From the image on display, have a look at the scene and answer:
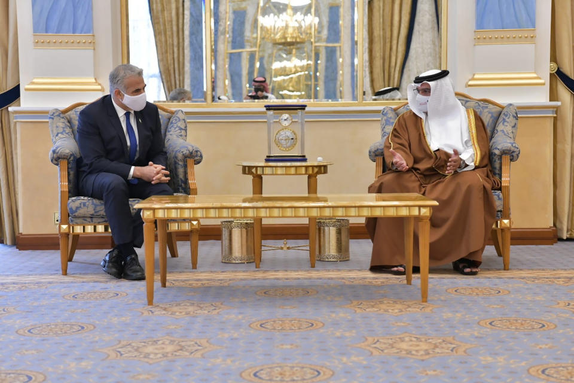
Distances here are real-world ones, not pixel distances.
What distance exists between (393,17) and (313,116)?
3.90 ft

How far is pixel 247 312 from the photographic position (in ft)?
9.73

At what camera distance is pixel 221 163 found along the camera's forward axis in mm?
5449

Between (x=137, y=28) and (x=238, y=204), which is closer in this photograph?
(x=238, y=204)

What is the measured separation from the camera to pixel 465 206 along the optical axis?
3.96 metres

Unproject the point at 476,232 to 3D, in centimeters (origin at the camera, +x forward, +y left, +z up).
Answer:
(391, -108, -23)

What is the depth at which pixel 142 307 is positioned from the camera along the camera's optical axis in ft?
10.2

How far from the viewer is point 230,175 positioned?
5.47m

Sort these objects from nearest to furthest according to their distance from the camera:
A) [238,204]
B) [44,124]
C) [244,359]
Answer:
[244,359]
[238,204]
[44,124]

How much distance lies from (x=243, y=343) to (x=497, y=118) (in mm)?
2832

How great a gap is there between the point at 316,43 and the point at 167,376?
4.12m

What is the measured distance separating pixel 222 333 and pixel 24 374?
744 millimetres

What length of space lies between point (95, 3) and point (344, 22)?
199 centimetres

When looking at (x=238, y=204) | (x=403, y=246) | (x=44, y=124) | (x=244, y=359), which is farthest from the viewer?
(x=44, y=124)

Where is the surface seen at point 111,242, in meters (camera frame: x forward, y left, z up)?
(5.17, 1.31, -0.38)

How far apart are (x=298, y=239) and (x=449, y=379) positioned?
3498 millimetres

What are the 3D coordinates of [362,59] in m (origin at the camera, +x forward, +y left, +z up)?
(5.72, -0.63, 1.09)

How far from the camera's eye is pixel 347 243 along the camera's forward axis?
4590mm

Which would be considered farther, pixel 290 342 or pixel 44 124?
pixel 44 124

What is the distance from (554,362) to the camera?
2.22 meters

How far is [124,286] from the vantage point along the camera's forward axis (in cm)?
365

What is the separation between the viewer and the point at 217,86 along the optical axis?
5707 millimetres

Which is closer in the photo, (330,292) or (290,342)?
(290,342)
